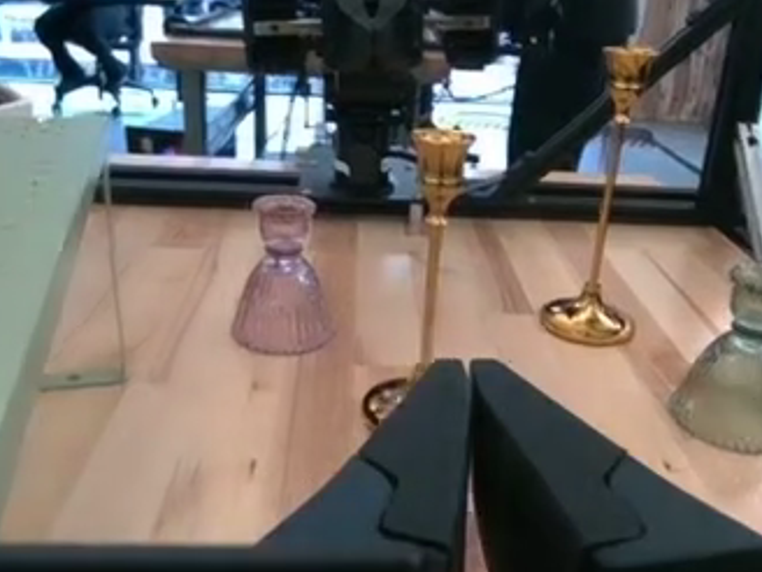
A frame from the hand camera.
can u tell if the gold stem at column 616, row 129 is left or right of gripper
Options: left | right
right
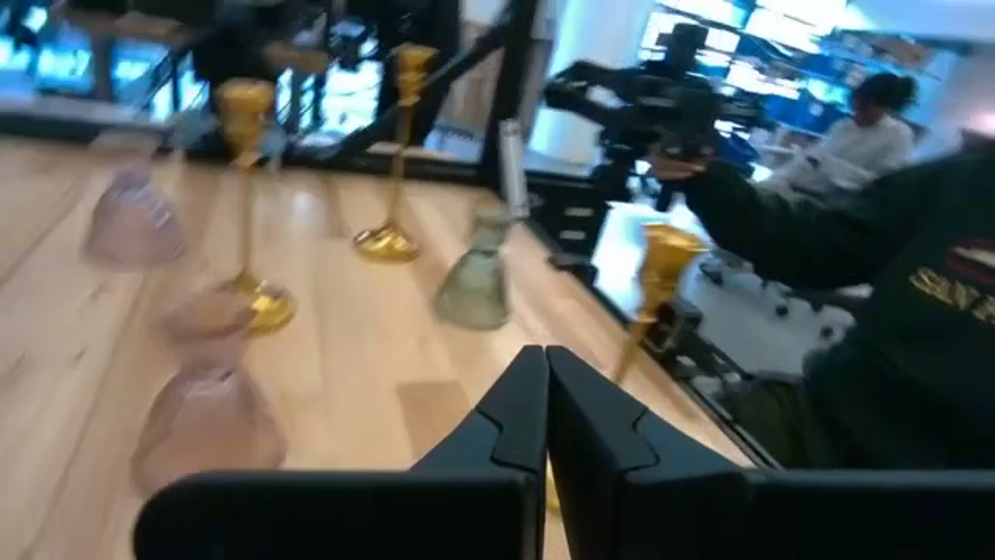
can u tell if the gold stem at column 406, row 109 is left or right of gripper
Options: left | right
left
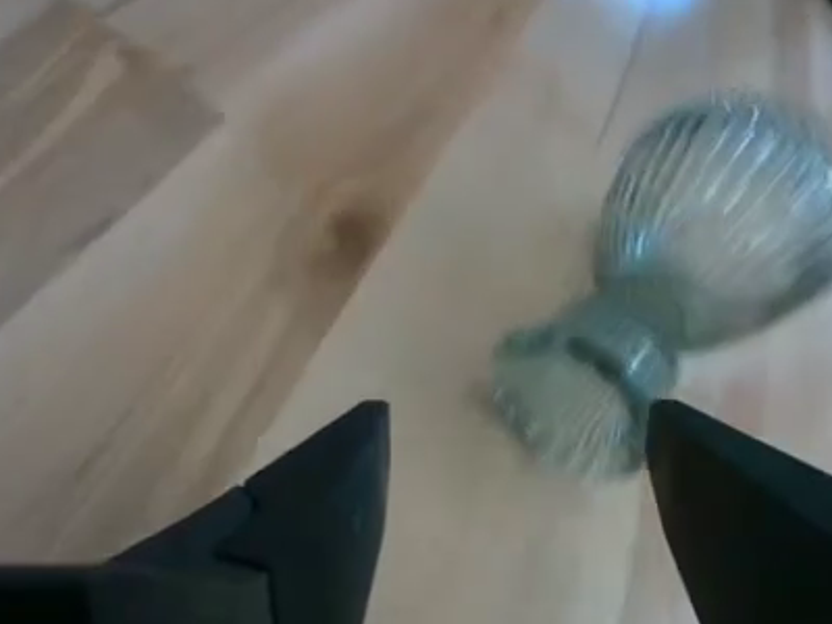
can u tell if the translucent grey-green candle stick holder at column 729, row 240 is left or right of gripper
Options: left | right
right
